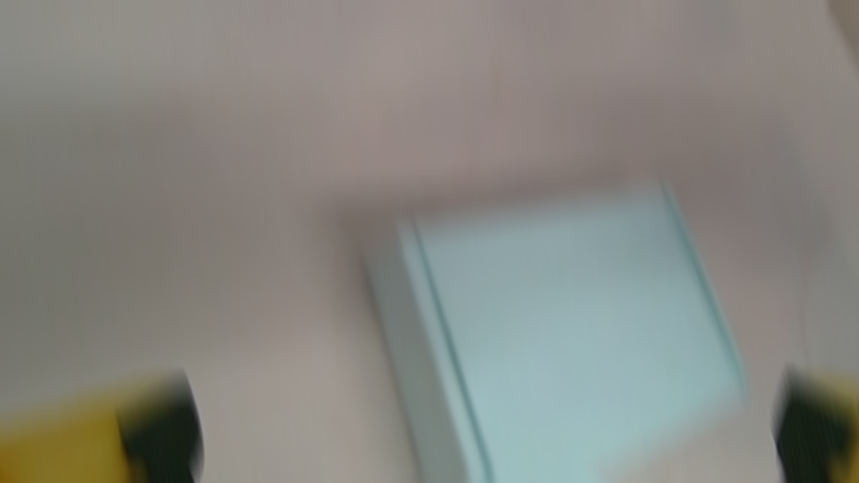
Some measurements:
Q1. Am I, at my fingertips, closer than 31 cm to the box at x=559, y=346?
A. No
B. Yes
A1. B.

